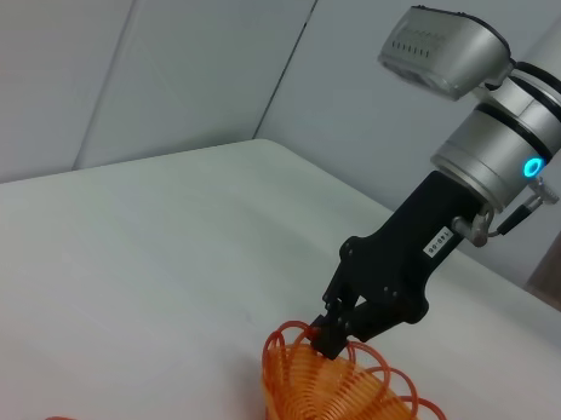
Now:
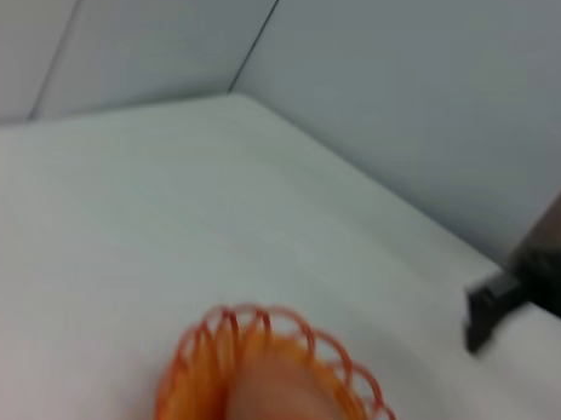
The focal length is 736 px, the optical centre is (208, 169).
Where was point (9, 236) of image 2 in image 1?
[61, 265]
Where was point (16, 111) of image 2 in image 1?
[62, 162]
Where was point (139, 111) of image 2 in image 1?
[171, 158]
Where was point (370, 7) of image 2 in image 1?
[378, 53]
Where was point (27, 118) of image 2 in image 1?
[71, 167]
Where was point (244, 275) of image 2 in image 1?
[271, 296]
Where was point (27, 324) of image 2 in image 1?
[81, 336]
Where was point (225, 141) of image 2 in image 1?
[251, 181]
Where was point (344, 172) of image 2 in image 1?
[366, 206]
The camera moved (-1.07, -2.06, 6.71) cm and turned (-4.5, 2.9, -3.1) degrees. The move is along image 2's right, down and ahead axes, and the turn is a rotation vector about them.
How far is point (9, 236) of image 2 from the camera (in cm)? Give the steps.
In image 1: (61, 265)
Lens distortion: small
Without the rotation = (61, 265) rotated by (4.5, -2.9, 3.1) degrees = (20, 198)
Parallax in y = 198 - 236 = -38 px
Pixels from centre = 198 - 169 = 29 px
Depth = (focal length * move down - pixels from centre * move ahead) / parallax = (736 * (-2.06) - 29 * 6.71) / (-38) = (-1516.16 - 194.59) / (-38) = -1710.75 / (-38) = 45.0 cm
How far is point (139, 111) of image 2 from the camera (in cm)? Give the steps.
In image 1: (171, 158)
Lens distortion: small
Without the rotation = (171, 158) rotated by (4.5, -2.9, 3.1) degrees = (136, 97)
Parallax in y = 97 - 111 = -14 px
Pixels from centre = 97 - 169 = -72 px
Depth = (focal length * move down - pixels from centre * move ahead) / parallax = (736 * (-2.06) - (-72) * 6.71) / (-14) = (-1516.16 - (-483.12)) / (-14) = -1033.04 / (-14) = 73.8 cm
